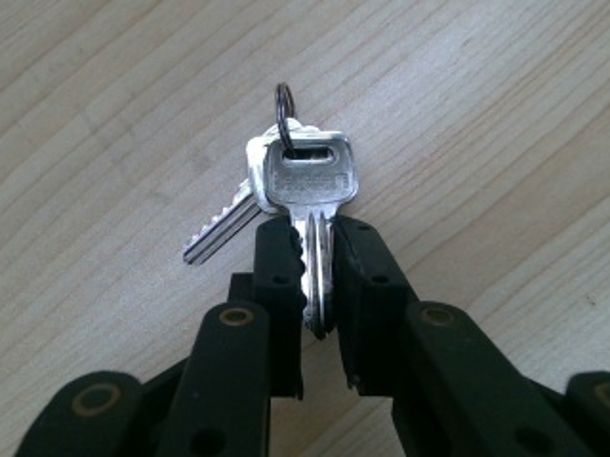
**What's the length of the vector from the surface at (113, 355) to the surface at (553, 336)?**
around 4.9 in

**Checking: how far is the surface at (113, 355) from my camera right now?**
around 4.6 in

**Tell me how much more distant the surface at (414, 229) is than the surface at (353, 263).**
around 1.6 in

**In this picture, how far from the camera is the surface at (593, 294)?**
around 4.7 in

**What's the distance to the surface at (84, 48) from the camera position?**
around 4.9 in

